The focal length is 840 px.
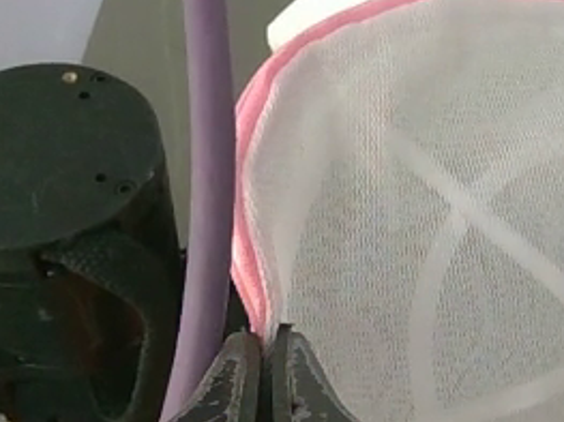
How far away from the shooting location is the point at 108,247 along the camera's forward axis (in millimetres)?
171

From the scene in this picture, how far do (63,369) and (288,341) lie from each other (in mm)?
87

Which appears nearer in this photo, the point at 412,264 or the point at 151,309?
the point at 412,264

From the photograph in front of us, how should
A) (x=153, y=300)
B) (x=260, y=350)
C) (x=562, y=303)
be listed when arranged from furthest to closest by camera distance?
1. (x=153, y=300)
2. (x=562, y=303)
3. (x=260, y=350)

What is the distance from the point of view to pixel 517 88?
0.531 feet

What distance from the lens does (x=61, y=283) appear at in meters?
0.17

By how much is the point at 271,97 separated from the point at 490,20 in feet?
0.15

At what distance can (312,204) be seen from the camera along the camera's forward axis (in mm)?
147

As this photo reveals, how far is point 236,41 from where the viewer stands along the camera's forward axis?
59.5 centimetres

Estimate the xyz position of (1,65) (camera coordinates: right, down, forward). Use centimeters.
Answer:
(-27.0, -14.0, 81.4)

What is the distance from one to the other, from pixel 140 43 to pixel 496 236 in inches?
23.41

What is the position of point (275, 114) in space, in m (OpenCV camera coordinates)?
(-0.001, -0.017, 0.148)

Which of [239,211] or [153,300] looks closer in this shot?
[239,211]

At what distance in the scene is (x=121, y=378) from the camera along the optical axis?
0.689ft

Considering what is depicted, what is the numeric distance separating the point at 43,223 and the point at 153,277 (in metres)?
0.03

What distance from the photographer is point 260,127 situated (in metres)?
0.15

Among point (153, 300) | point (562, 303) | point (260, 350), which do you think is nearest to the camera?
point (260, 350)

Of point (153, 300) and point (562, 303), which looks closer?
point (562, 303)

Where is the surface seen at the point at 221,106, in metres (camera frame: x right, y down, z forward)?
(-0.011, -0.018, 0.149)

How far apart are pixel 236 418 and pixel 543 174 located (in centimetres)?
8.6

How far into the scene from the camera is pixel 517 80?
0.16 meters

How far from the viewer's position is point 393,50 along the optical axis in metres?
0.15
